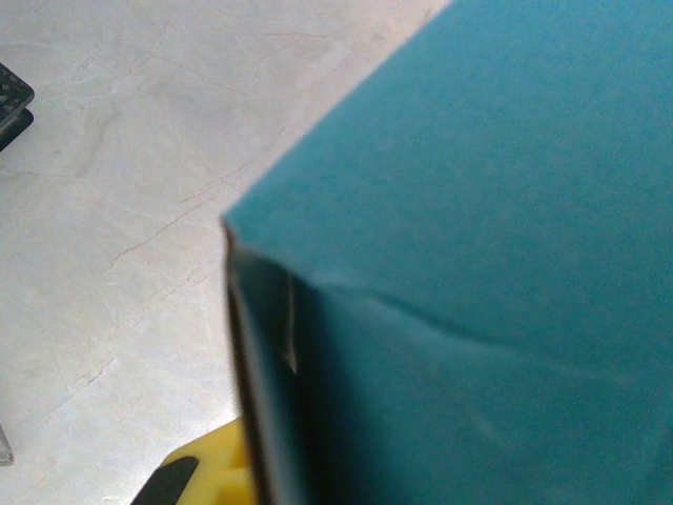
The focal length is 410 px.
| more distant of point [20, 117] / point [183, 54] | point [183, 54] |
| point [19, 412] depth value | 19.2 cm |
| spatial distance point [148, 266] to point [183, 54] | 12.3 cm |
